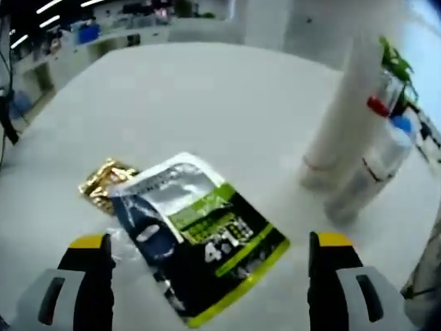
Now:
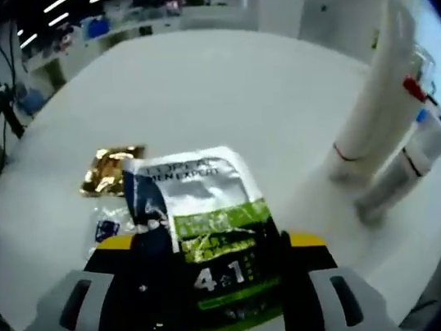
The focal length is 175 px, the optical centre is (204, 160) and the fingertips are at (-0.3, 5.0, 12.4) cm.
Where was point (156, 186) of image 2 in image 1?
[142, 198]
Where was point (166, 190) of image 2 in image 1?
[152, 199]
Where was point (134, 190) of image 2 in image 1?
[125, 208]
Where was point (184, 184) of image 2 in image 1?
[164, 190]
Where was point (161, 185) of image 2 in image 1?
[146, 196]
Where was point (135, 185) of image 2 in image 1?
[124, 203]
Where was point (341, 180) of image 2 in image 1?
[311, 185]
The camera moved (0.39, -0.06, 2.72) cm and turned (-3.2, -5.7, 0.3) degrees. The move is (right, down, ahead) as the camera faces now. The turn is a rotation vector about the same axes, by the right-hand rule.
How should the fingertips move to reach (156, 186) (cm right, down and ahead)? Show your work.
In image 1: (142, 198)
Lens distortion: too large to triangulate
Depth: about 14.1 cm
Right of the camera: about -4.0 cm
Down from the camera: about 2.2 cm
From the fingertips = (right, down, depth) - fingertips = (-4.0, 2.2, 14.1) - (-0.3, 5.0, 12.4) = (-3.7, -2.8, 1.7) cm
Would the fingertips close on that exact spot? no
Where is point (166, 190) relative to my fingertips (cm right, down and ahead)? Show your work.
In image 1: (152, 199)
Lens distortion: too large to triangulate
Depth: about 13.1 cm
Right of the camera = (x - centre x) * depth / focal length = (166 - 204) * 13.1 / 175 = -2.8 cm
Down from the camera = (y - centre y) * depth / focal length = (190 - 160) * 13.1 / 175 = 2.2 cm
From the fingertips = (right, down, depth) - fingertips = (-2.8, 2.2, 13.1) - (-0.3, 5.0, 12.4) = (-2.5, -2.8, 0.7) cm
Would the fingertips close on that exact spot? no
